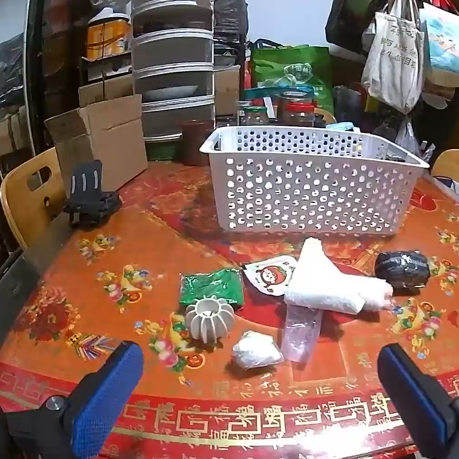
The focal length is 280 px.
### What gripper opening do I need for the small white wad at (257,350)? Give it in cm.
~3.6 cm

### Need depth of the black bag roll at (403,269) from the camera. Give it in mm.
~275 mm

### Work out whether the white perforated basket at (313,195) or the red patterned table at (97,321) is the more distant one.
the white perforated basket

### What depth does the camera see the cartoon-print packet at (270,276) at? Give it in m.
~0.302 m

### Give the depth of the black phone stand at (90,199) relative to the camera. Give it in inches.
~15.5 in

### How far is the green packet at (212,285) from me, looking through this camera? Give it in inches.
~11.2 in

